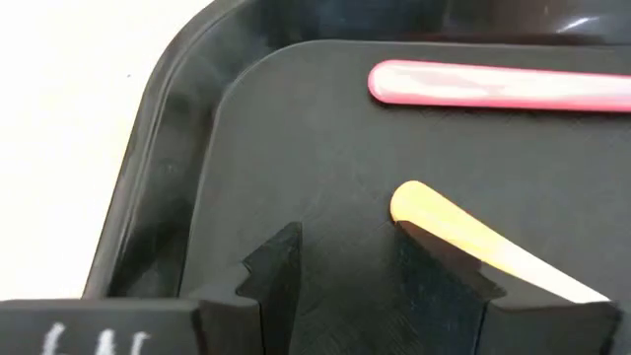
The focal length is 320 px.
What's the camera's distance to the spot at pixel (426, 313)?
[A] 199 mm
[B] 312 mm
[C] 81 mm
[D] 127 mm
[C] 81 mm

If I'm looking through this camera, how far away is the spot at pixel (30, 34)?
[A] 42 mm
[B] 173 mm
[C] 86 mm
[D] 351 mm
[B] 173 mm

How much distance separates the camera from the spot at pixel (491, 177)?
[A] 119 mm
[B] 24 mm
[C] 41 mm
[D] 70 mm
[A] 119 mm

